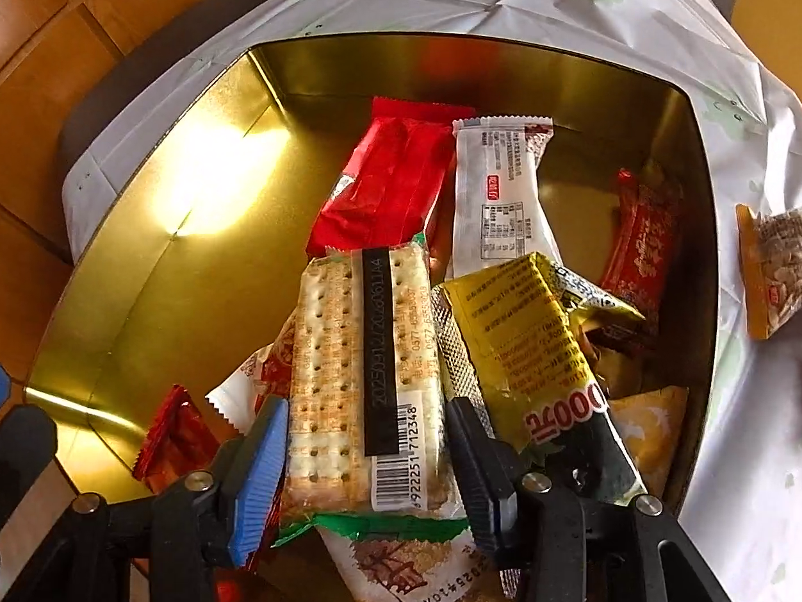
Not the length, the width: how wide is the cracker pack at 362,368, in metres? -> 0.044 m or so.
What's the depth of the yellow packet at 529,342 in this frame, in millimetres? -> 108 mm or so.
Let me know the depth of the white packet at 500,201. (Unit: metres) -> About 0.153 m from the camera.
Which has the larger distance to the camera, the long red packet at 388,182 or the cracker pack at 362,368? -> The long red packet is deeper.
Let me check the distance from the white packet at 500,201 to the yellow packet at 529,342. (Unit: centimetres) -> Close to 7.1 cm.
